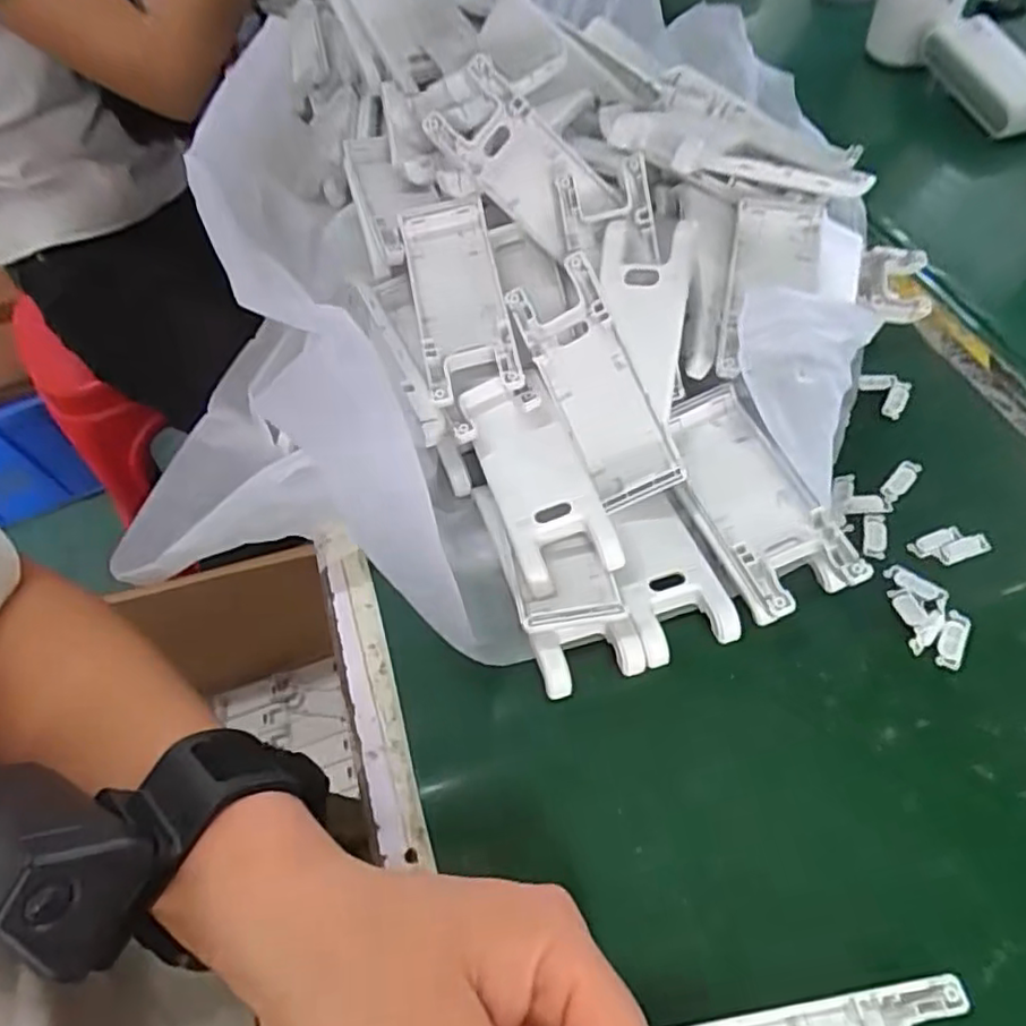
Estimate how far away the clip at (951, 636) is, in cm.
26.6
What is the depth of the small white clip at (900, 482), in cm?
31.6
